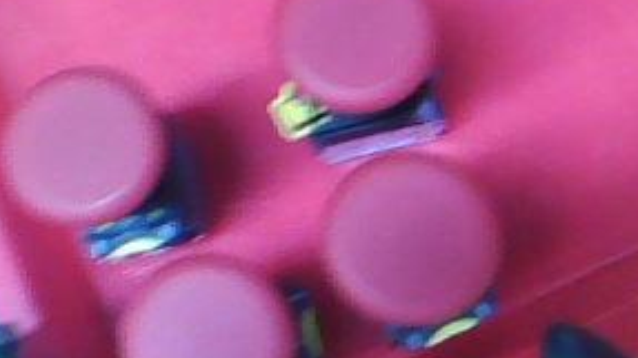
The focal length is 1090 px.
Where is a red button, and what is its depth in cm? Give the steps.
Location: (412, 225)
Endpoints: (325, 239), (501, 239)
Span in the image = 501 − 325 = 176 px
Physical span ≈ 3.8 cm
Distance from the camera = focal length × physical span / span in the image = 1090 × 3.8 / 176 = 23.5 cm
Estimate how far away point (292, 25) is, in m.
0.253
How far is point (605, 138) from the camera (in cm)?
31.0
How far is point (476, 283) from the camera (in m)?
0.233
